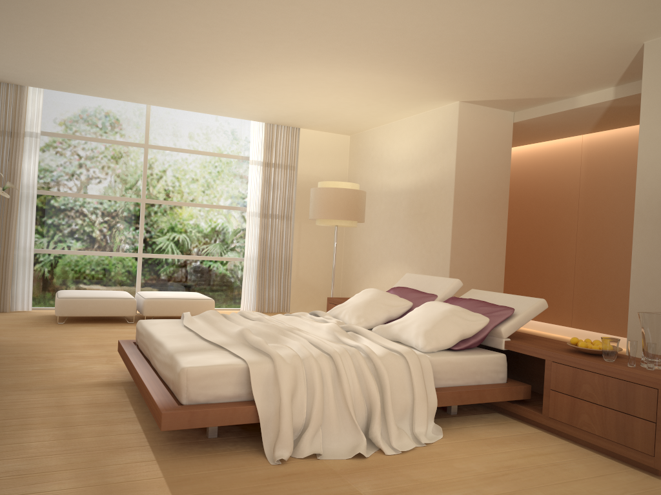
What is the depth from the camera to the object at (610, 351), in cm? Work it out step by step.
Edge pixels: (611, 337), (611, 362)
Physical span across the view ≈ 15.6 cm
Span in the image = 362 - 337 = 25 px
Focal length ≈ 570 px
Distance = focal length · physical span / span in the image = 570 · 15.6 / 25 = 355.7 cm
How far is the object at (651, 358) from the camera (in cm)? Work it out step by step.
Edge pixels: (652, 342), (651, 370)
Physical span across the view ≈ 16.0 cm
Span in the image = √((652 - 651)² + (370 - 342)²) = 28 px
Distance = focal length · physical span / span in the image = 570 · 16.0 / 28 = 325.7 cm
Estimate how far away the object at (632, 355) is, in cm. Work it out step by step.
Edge pixels: (632, 340), (630, 367)
Physical span across the view ≈ 16.0 cm
Span in the image = √((632 - 630)² + (367 - 340)²) = 27 px
Distance = focal length · physical span / span in the image = 570 · 16.0 / 27 = 337.8 cm
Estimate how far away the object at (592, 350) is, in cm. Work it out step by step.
Edge pixels: (567, 344), (625, 351)
Physical span across the view ≈ 38.9 cm
Span in the image = √((625 - 567)² + (351 - 344)²) = 58 px
Distance = focal length · physical span / span in the image = 570 · 38.9 / 58 = 382.3 cm
